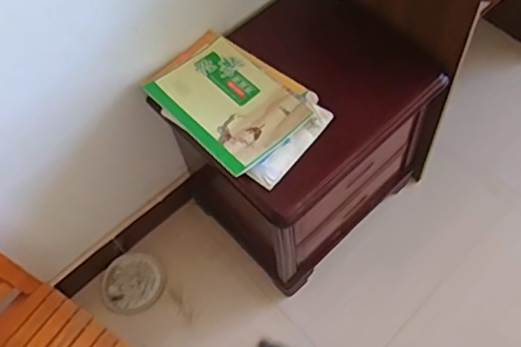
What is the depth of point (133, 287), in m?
1.346
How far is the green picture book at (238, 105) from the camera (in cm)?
103.1
